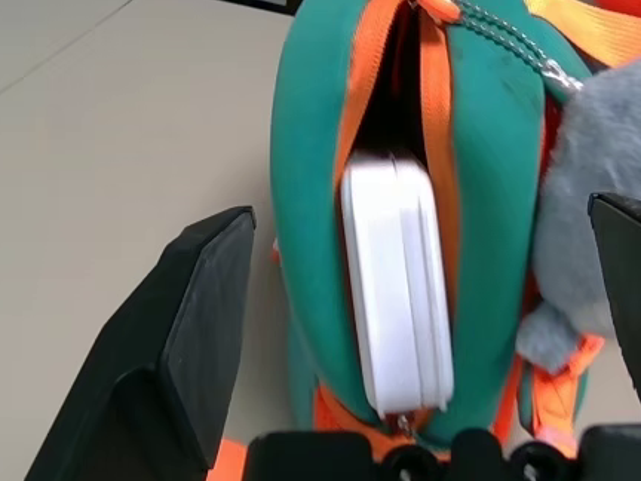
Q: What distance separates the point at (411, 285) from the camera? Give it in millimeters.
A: 180 millimeters.
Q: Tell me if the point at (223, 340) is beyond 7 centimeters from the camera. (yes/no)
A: Yes.
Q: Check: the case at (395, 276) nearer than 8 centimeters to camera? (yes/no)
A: No.
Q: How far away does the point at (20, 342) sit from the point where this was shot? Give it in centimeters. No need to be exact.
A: 36 centimeters.
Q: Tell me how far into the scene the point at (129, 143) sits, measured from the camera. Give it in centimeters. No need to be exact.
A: 51 centimeters.
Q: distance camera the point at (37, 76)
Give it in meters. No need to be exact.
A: 0.56 meters.
